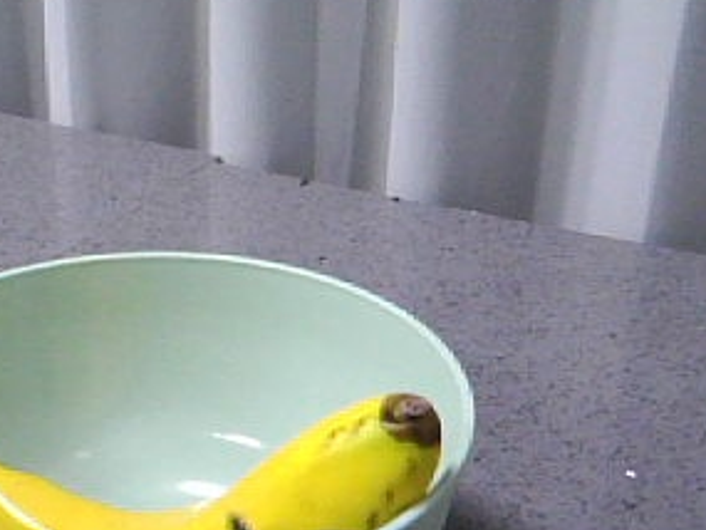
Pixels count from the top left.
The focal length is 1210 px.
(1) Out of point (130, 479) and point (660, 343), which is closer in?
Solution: Point (130, 479) is closest.
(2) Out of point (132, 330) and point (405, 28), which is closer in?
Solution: Point (132, 330) is closest.
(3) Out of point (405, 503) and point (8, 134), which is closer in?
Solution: Point (405, 503) is closest.
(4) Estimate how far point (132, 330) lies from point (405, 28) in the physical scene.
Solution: It's about 36.0 centimeters.
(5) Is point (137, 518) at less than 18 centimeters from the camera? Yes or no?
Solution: no
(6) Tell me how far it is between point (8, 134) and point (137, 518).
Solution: 53.9 centimeters
